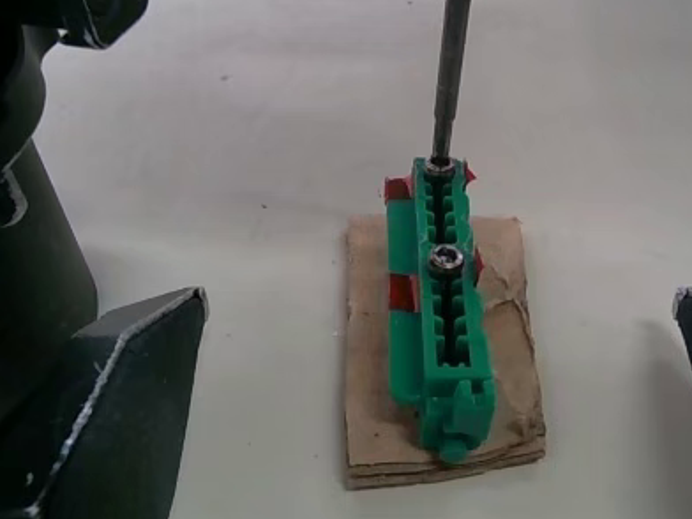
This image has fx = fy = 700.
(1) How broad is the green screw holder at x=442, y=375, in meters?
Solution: approximately 0.013 meters
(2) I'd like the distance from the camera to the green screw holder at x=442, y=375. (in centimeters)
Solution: approximately 8.4 centimeters
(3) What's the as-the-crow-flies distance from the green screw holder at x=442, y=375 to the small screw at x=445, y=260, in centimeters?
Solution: approximately 1.6 centimeters
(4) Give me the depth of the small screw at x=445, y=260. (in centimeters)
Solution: approximately 9.2 centimeters
